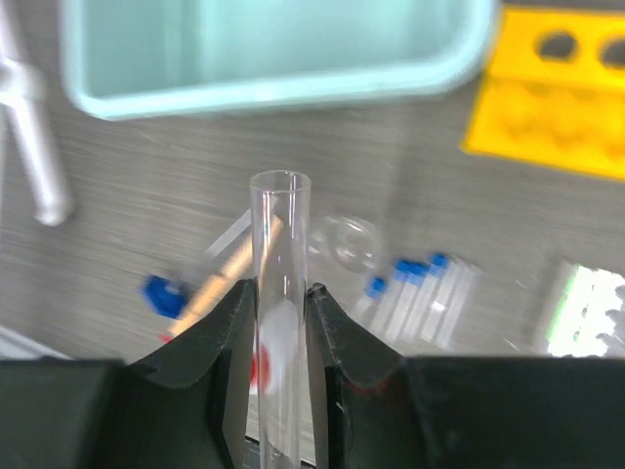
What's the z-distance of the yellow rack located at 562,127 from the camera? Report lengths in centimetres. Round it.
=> 32
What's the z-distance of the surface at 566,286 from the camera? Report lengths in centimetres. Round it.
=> 34
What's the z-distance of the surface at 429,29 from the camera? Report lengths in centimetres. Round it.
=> 36
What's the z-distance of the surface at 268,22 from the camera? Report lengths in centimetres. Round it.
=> 40
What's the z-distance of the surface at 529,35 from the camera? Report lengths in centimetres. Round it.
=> 27
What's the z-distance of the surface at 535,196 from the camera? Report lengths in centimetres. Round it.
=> 34
